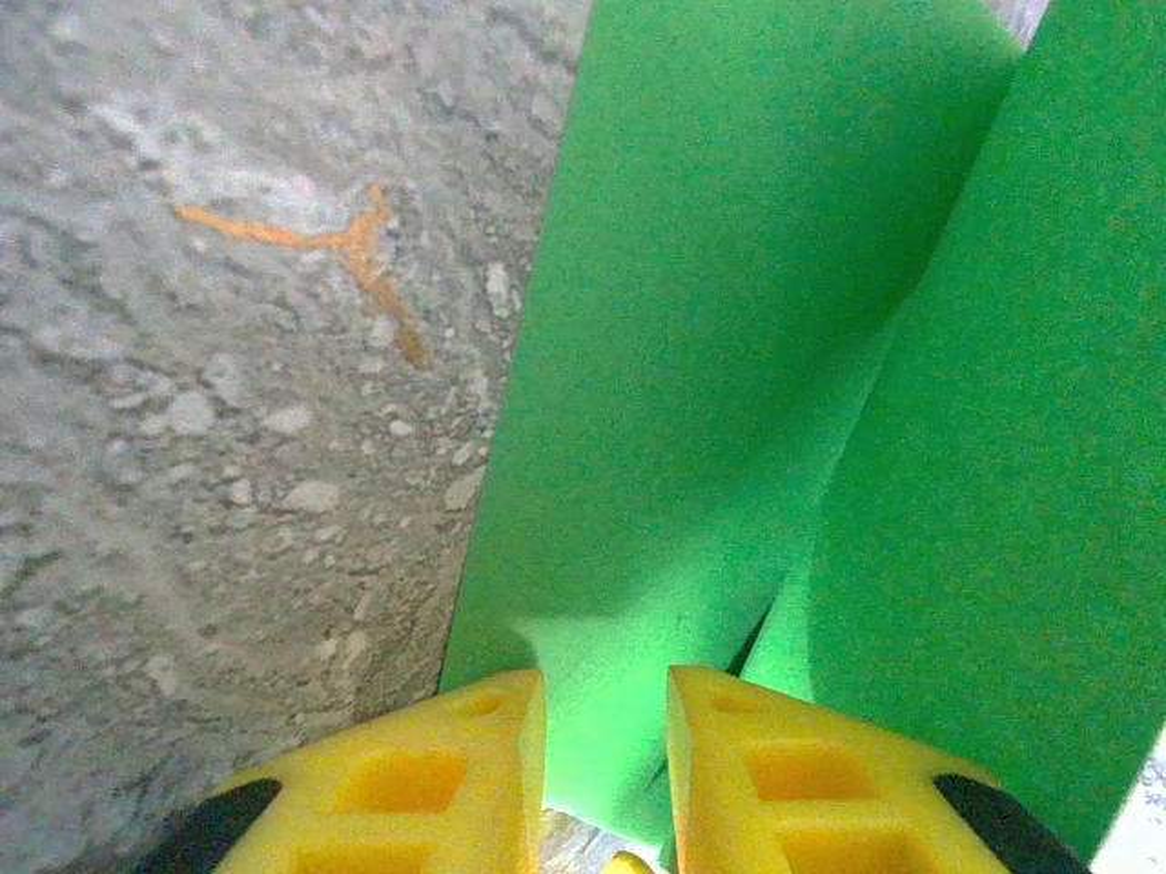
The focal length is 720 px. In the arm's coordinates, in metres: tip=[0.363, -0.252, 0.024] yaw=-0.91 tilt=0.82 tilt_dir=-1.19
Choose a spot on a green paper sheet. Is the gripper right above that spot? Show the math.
Green paper sheet: pixel (767, 155)
Spot straight below the gripper: (571, 680)
Offset right in the image ≈ 0.028 m
Offset up in the image ≈ 0.063 m
Image right, in the arm's axes = (cos(yaw), sin(yaw)) = (cos(-0.91), sin(-0.91)) = (0.614, -0.790)
Image up, in the arm's axes = (-sin(yaw), cos(yaw)) = (0.790, 0.614)
Move = offset right × image right + offset up × image up = 0.028 × (0.614, -0.790) + 0.063 × (0.790, 0.614) = (0.067, 0.017) m
Goal = tip + move = (0.363, -0.252) + (0.067, 0.017) = (0.430, -0.235) m
Distance to move = √(0.067² + 0.017²) = 0.069 m
Lined up (within 0.02 m)? 0.069 ≥ 0.02, so no
